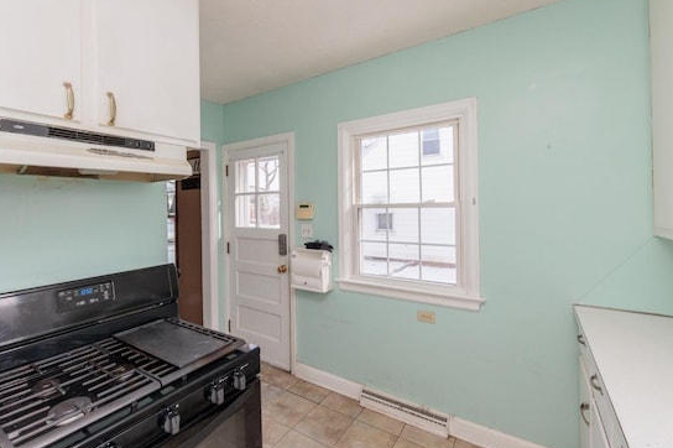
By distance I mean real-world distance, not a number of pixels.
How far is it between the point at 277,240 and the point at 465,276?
1585mm

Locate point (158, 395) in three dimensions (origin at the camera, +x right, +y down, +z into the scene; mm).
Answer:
(-546, 524, 999)

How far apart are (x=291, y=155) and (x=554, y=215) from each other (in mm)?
1901

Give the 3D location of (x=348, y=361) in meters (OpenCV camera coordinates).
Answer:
(0.09, 1.06, 2.55)

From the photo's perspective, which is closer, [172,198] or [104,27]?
[104,27]

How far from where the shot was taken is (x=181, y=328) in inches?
58.1

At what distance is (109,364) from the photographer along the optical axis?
1.16m

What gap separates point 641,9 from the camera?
5.06 ft

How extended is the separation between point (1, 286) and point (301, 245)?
1.84m

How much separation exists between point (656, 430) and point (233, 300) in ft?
9.81

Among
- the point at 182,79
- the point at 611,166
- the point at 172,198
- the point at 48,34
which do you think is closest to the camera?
the point at 48,34

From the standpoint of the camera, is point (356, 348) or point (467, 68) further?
point (356, 348)

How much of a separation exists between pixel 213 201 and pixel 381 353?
6.77 feet

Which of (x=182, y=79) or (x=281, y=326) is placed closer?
(x=182, y=79)

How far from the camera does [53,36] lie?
1.02 metres

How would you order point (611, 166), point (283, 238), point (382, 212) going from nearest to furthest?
point (611, 166) < point (382, 212) < point (283, 238)

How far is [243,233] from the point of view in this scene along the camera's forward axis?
10.2ft

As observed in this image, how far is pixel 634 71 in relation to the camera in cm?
157

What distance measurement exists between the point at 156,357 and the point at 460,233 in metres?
1.76

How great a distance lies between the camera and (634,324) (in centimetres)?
152

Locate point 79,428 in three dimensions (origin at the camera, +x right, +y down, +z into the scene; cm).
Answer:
(-65, 52, 83)

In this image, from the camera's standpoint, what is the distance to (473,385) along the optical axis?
2057mm

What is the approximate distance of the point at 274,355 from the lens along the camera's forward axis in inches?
117
